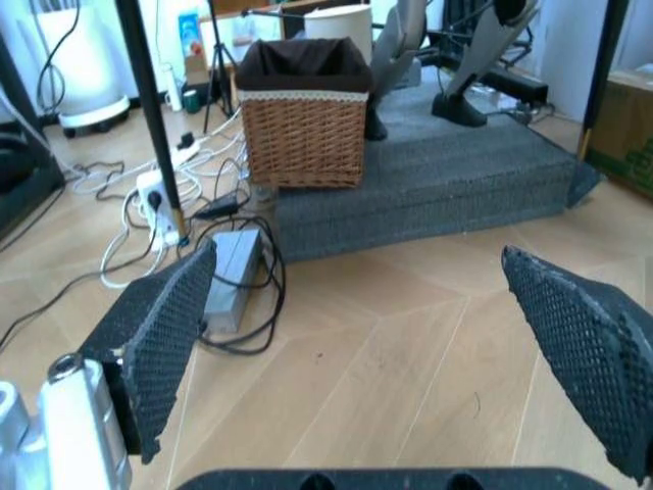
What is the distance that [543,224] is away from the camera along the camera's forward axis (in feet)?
2.859

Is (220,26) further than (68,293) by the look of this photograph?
Yes

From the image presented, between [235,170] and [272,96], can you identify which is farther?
[235,170]

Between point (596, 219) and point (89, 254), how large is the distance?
147.1 cm

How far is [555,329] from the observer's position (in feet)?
0.321

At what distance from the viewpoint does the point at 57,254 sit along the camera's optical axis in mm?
1059

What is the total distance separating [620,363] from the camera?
3.01 inches

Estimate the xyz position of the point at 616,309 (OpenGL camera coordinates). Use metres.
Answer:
(0.073, -0.013, -0.082)

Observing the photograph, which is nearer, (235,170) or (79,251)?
(79,251)

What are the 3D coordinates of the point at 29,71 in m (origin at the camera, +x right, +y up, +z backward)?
(-1.933, 0.834, -2.134)

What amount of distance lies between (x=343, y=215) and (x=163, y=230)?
56.1cm

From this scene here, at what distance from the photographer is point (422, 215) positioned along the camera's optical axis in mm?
859

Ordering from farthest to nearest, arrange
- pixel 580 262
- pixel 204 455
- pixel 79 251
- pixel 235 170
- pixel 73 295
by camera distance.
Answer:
pixel 235 170, pixel 79 251, pixel 73 295, pixel 580 262, pixel 204 455

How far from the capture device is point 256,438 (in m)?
0.558

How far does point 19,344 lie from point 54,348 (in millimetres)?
106

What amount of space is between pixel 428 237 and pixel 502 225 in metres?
0.204

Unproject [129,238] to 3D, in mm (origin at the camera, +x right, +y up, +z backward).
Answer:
(-640, 11, -1070)

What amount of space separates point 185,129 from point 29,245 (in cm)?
92.6

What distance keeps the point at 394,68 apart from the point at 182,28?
1.725 metres

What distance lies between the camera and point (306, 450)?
1.752ft

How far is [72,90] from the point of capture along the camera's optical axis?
1871mm

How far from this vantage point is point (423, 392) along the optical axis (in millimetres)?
580

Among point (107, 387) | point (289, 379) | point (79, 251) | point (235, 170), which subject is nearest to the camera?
point (107, 387)
